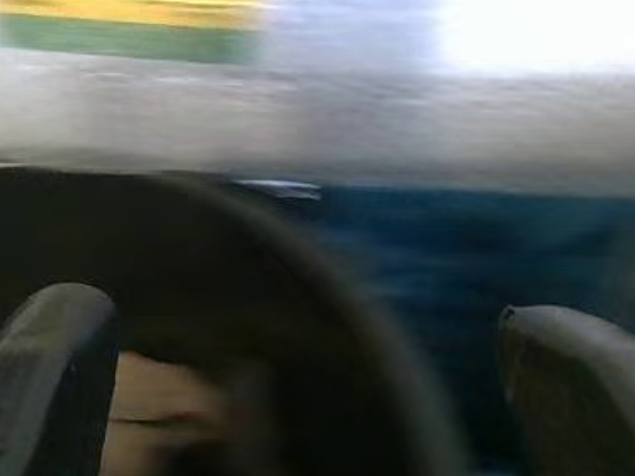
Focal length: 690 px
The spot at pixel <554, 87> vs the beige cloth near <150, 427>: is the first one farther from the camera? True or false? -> False.
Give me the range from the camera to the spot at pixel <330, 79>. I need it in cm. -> ~24.7 centimetres.
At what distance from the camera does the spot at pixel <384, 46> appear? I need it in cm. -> ~23.6 centimetres.
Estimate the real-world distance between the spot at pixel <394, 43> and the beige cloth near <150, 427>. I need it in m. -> ~0.228 metres.
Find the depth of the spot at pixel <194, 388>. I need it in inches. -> ~13.9 inches.
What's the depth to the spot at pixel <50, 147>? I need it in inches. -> ~10.9 inches.
